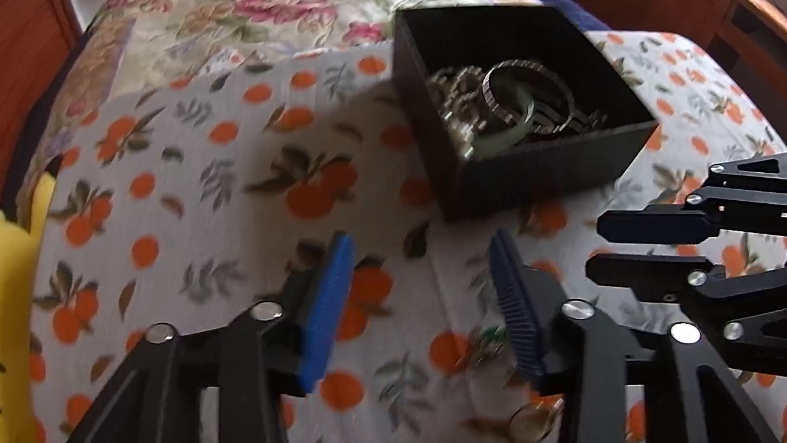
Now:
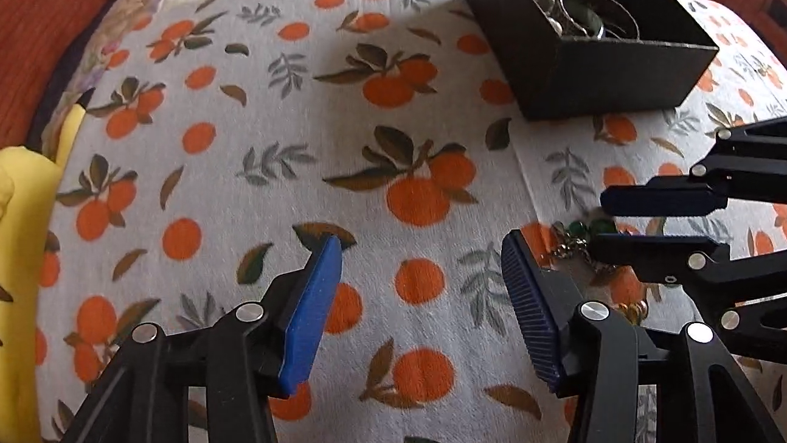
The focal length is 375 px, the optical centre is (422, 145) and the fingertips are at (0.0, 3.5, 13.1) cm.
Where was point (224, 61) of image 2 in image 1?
[162, 167]
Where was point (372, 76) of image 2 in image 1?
[294, 185]
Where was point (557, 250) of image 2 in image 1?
[472, 357]
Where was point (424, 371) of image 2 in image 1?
out of view
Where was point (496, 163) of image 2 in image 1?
[413, 274]
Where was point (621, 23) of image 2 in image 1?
[556, 93]
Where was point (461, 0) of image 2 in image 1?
[387, 83]
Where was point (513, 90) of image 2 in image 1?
[433, 189]
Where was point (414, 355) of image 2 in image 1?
out of view
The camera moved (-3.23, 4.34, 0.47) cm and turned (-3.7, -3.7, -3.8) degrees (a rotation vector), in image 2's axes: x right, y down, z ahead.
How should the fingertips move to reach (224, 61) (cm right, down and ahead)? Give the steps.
In image 1: (162, 167)
Lens distortion: too large to triangulate
Depth ≈ 20.8 cm
Right of the camera ≈ -12.5 cm
Down from the camera ≈ -5.3 cm
From the fingertips = (right, down, depth) - fingertips = (-12.5, -5.3, 20.8) - (0.0, 3.5, 13.1) = (-12.5, -8.8, 7.7) cm
Between the fingers? no
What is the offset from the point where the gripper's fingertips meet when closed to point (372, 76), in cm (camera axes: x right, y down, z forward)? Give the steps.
In image 1: (294, 185)
Lens distortion: small
With the camera's turn undone = (294, 185) rotated by (3.7, 3.7, 3.8) degrees = (319, 153)
Parallax in y = 153 - 76 = 77 px
Pixels from centre = 153 - 145 = 8 px
Depth = (focal length · move down - pixels from centre · move ahead) / parallax = (375 · 4.34 - 8 · 0.47) / 77 = (1627.5 - 3.76) / 77 = 1623.74 / 77 = 21.1 cm
Right of the camera = (x - centre x) · depth / focal length = (372 - 422) · 21.1 / 375 = -2.8 cm
Down from the camera = (y - centre y) · depth / focal length = (76 - 145) · 21.1 / 375 = -3.9 cm
From the fingertips = (right, down, depth) - fingertips = (-2.8, -3.9, 21.1) - (0.0, 3.5, 13.1) = (-2.8, -7.4, 8.0) cm
Between the fingers? no
